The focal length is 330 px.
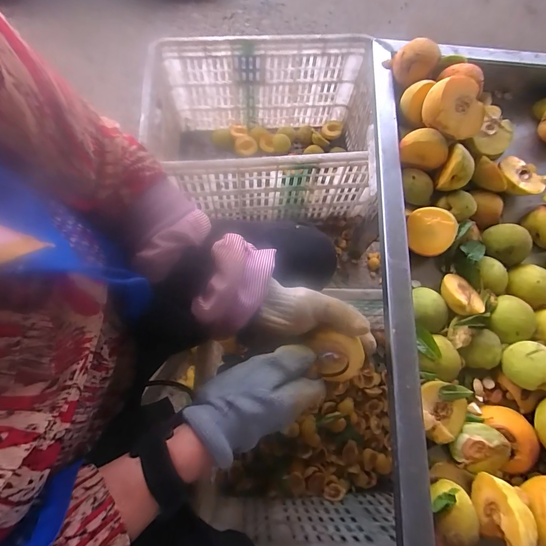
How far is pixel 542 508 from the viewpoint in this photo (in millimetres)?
292

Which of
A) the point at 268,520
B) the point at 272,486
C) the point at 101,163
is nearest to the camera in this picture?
the point at 101,163

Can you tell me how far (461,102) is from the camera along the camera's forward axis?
15.02 inches

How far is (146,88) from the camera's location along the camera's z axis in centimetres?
61.6

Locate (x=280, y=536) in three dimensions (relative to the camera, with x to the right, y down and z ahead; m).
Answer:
(0.010, 0.360, 0.469)

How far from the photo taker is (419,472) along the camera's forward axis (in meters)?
0.293

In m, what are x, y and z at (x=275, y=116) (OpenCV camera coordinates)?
(0.008, -0.444, 0.892)

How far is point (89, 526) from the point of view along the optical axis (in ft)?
0.747

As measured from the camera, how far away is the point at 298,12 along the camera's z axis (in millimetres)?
1144

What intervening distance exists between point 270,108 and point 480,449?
2.788ft

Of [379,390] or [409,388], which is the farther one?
[379,390]

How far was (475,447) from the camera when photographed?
1.081ft

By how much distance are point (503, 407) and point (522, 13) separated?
1.537 metres

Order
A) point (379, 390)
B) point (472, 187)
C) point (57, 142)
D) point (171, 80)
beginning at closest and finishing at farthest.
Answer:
point (57, 142), point (472, 187), point (379, 390), point (171, 80)

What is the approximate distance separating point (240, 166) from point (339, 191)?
236mm

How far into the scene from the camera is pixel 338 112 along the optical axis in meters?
0.904

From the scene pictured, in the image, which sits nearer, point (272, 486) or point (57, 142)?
point (57, 142)

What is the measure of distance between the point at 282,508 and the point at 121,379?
0.403m

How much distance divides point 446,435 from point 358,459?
14.81 inches

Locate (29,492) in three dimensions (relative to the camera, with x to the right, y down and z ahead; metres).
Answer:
(-0.147, 0.131, 0.201)

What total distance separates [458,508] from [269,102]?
878 mm

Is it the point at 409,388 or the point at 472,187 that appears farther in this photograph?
the point at 472,187

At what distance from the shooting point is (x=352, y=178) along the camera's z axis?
26.68 inches
